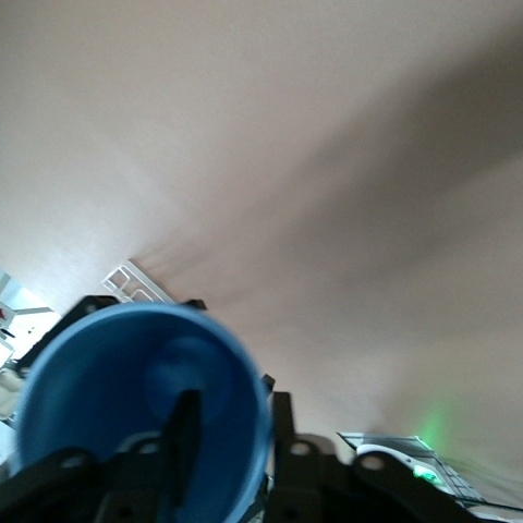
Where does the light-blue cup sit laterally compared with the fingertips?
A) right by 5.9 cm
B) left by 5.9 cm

B) left by 5.9 cm

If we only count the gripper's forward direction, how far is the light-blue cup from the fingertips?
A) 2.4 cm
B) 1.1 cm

A) 2.4 cm

